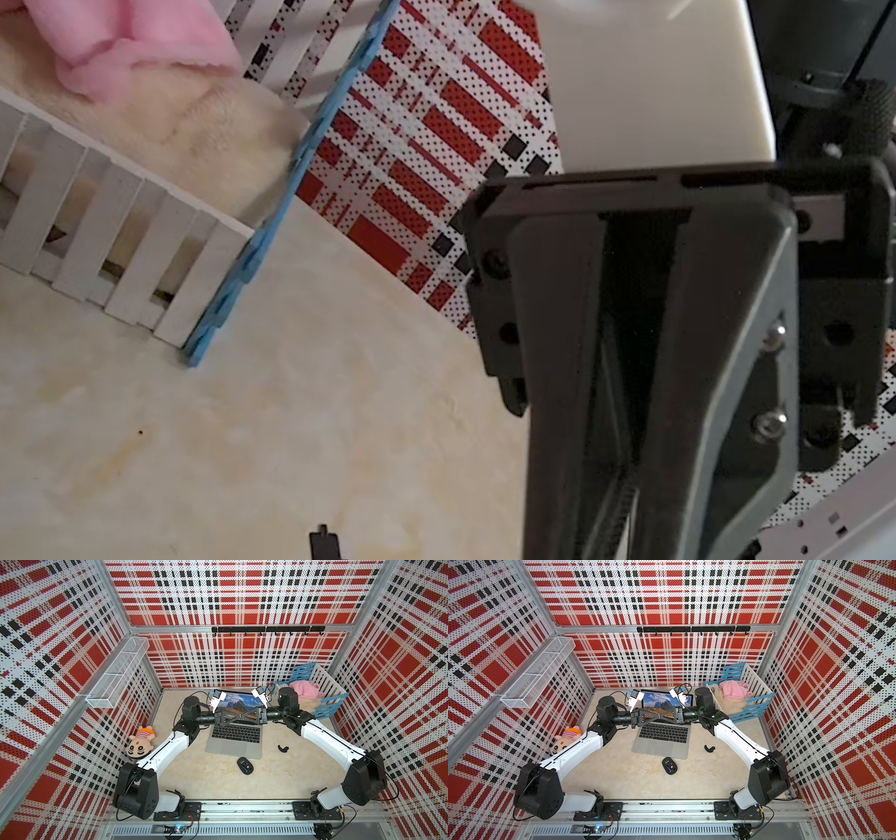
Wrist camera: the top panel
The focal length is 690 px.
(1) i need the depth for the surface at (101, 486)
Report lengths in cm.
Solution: Estimated at 41.8 centimeters.
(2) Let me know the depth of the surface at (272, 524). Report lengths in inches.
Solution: The depth is 17.9 inches.
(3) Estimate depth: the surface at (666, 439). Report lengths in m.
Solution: Close to 0.101 meters.
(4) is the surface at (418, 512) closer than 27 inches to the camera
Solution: Yes
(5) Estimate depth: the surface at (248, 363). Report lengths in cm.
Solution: It's about 53.7 centimeters away.
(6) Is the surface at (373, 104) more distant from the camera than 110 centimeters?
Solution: No
